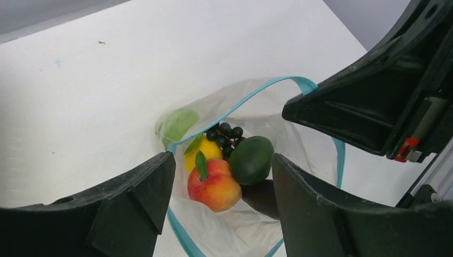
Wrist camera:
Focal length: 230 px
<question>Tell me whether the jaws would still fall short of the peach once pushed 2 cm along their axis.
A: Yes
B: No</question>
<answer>A</answer>
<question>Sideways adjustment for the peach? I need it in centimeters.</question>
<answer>1.5 cm to the left</answer>
